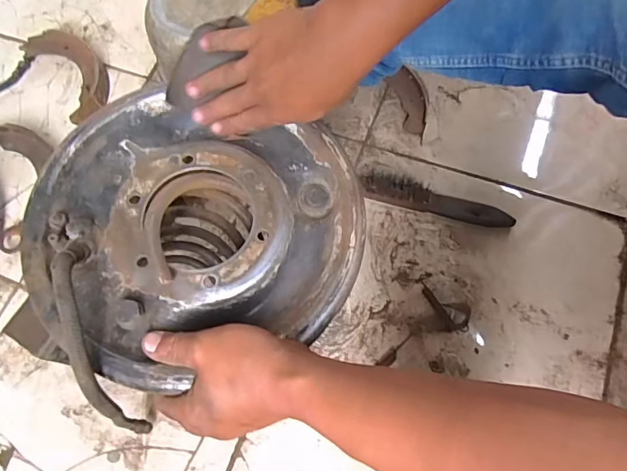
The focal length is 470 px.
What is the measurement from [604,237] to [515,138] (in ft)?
0.649

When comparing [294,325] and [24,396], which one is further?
[24,396]

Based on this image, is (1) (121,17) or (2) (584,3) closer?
(2) (584,3)

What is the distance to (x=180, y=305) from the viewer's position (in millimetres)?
360

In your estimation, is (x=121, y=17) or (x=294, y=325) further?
(x=121, y=17)

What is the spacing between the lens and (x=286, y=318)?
359mm

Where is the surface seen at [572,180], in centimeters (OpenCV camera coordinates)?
(38.4, -8.1, 69.4)

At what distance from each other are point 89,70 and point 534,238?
0.772 meters

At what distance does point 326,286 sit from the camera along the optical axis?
362 millimetres

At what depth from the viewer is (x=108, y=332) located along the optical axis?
13.66 inches

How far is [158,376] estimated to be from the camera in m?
0.331

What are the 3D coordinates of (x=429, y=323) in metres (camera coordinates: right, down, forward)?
(0.156, 0.119, 0.631)

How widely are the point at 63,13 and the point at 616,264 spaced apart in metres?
1.022

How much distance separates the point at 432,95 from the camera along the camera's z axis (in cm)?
76.8

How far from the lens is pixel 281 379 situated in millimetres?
286

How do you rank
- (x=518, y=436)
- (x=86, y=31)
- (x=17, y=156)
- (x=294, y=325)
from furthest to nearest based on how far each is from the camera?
(x=86, y=31) → (x=17, y=156) → (x=294, y=325) → (x=518, y=436)

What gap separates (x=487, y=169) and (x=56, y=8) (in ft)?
2.734

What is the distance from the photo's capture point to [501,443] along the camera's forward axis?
21.0 centimetres

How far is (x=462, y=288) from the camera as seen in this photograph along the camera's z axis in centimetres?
64.8

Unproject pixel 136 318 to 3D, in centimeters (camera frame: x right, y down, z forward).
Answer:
(-13.2, 6.2, 34.4)

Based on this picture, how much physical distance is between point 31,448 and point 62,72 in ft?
1.993

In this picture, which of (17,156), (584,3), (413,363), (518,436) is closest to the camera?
(518,436)

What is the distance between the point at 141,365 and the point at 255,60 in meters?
0.245
